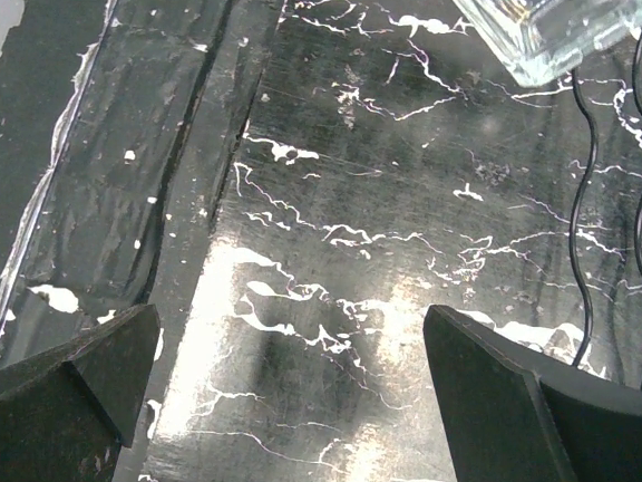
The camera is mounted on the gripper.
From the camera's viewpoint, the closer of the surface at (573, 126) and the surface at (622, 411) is the surface at (622, 411).
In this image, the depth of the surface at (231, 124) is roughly 28.4 centimeters.
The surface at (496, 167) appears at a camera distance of 27.9 centimeters.
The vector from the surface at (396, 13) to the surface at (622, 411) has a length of 27.4 centimeters.
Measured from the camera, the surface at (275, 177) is 27.5 centimeters away.
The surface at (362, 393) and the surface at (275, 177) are 12.8 centimeters apart.
